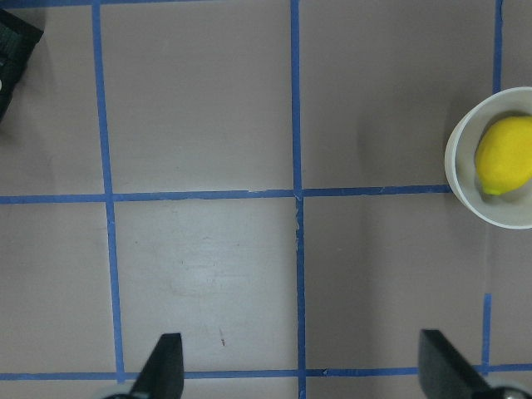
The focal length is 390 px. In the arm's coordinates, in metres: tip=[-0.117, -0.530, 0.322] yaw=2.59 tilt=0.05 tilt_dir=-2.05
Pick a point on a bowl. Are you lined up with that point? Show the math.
Bowl: at (509, 211)
Where the gripper would land: (281, 230)
Error right in the picture ≈ 0.270 m
Error up in the picture ≈ 0.022 m
Picture right, in the arm's axes = (cos(yaw), sin(yaw)) = (cos(2.59), sin(2.59)) = (-0.852, 0.524)
Picture up, in the arm's axes = (-sin(yaw), cos(yaw)) = (-0.524, -0.852)
Move = error right · picture right + error up · picture up = 0.270 · (-0.852, 0.524) + 0.022 · (-0.524, -0.852) = (-0.242, 0.123) m
Target = tip + move = (-0.117, -0.530) + (-0.242, 0.123) = (-0.359, -0.407) m
Distance to move = √((-0.242)² + 0.123²) = 0.271 m
Lined up (within 0.02 m)? 0.271 ≥ 0.02, so no
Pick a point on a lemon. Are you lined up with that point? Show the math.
Lemon: at (503, 157)
Where the gripper would land: (281, 230)
Error right in the picture ≈ 0.245 m
Error up in the picture ≈ 0.085 m
Picture right, in the arm's axes = (cos(yaw), sin(yaw)) = (cos(2.59), sin(2.59)) = (-0.852, 0.524)
Picture up, in the arm's axes = (-sin(yaw), cos(yaw)) = (-0.524, -0.852)
Move = error right · picture right + error up · picture up = 0.245 · (-0.852, 0.524) + 0.085 · (-0.524, -0.852) = (-0.253, 0.056) m
Target = tip + move = (-0.117, -0.530) + (-0.253, 0.056) = (-0.370, -0.474) m
Distance to move = √((-0.253)² + 0.056²) = 0.259 m
Lined up (within 0.02 m)? 0.259 ≥ 0.02, so no
